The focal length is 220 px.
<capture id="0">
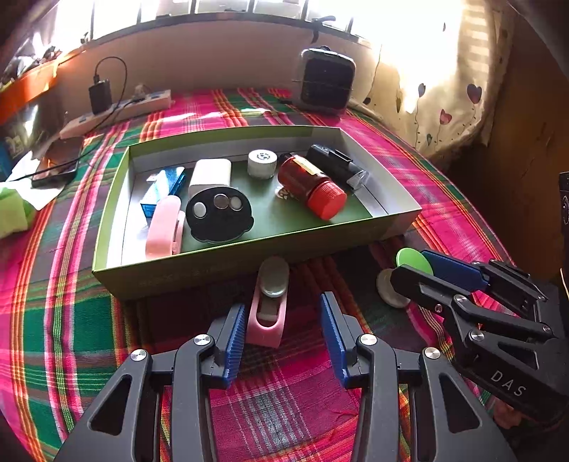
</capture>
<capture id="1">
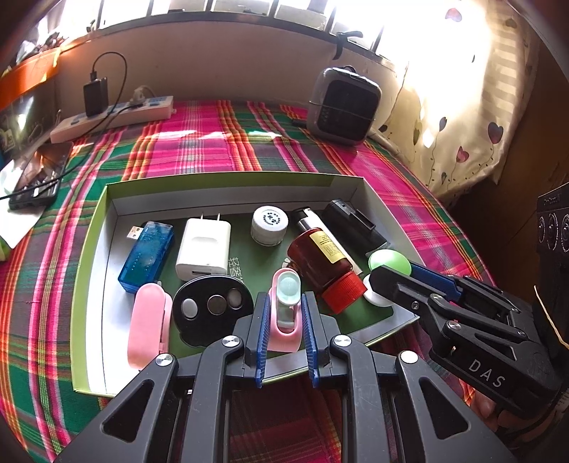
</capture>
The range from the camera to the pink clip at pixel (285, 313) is eleven centimetres.
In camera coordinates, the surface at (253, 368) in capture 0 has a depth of ten centimetres.
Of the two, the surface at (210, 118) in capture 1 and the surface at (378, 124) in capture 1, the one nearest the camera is the surface at (210, 118) in capture 1.
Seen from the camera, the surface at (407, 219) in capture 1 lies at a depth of twenty-six centimetres.
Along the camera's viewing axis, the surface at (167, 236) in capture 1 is thirteen centimetres out.
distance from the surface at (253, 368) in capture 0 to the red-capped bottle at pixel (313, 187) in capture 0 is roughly thirteen centimetres
